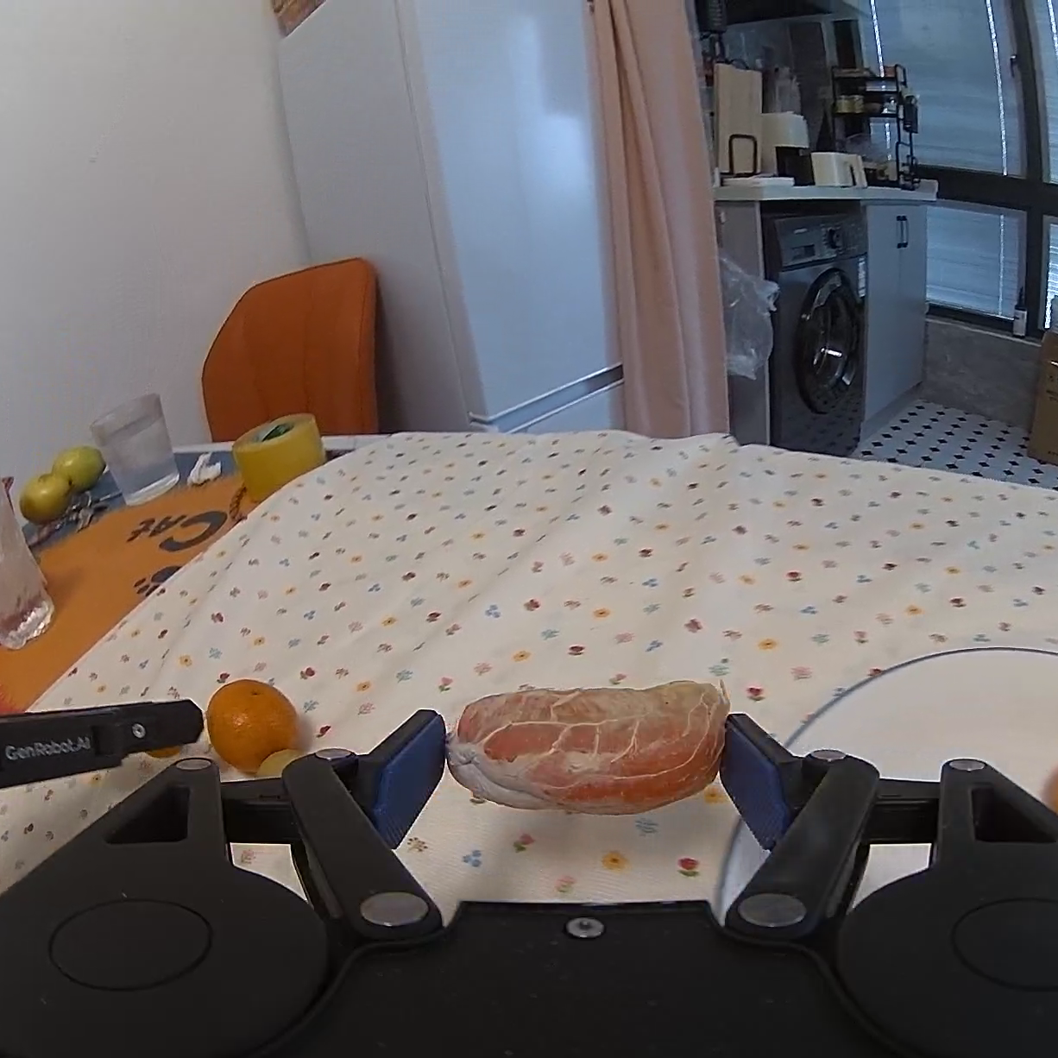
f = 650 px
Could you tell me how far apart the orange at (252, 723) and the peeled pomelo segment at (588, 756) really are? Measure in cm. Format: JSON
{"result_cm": 18}
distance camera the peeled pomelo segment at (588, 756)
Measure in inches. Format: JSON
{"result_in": 5}
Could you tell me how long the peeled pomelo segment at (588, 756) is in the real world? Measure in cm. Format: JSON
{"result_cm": 6}
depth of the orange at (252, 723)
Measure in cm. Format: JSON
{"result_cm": 24}
